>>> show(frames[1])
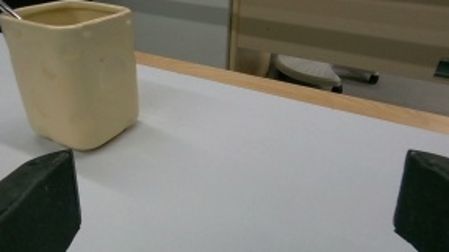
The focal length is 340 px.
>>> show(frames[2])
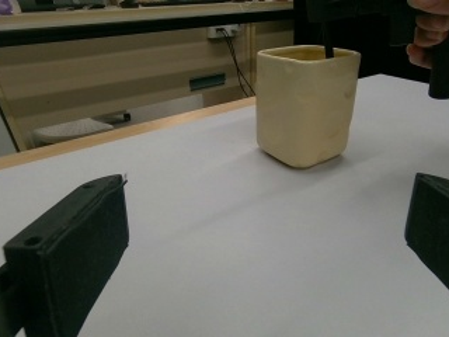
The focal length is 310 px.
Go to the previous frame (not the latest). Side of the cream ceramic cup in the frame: left.
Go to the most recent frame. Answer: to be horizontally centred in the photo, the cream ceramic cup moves left.
